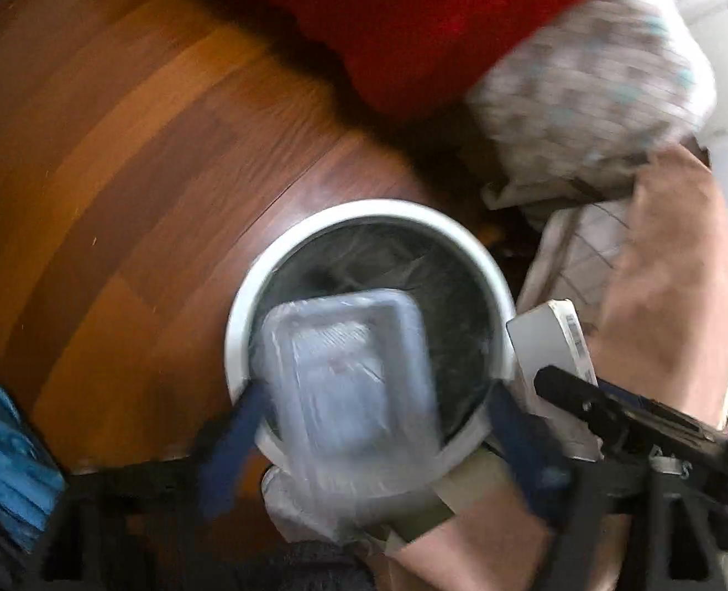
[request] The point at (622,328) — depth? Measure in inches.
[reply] 10.1 in
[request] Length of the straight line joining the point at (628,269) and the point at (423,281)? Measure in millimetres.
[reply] 235 mm
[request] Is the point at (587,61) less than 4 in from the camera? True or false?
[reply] False
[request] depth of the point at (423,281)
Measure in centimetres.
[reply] 35.6 cm
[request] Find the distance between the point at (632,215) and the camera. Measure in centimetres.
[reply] 32.3 cm
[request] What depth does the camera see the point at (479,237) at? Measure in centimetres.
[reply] 61.3 cm
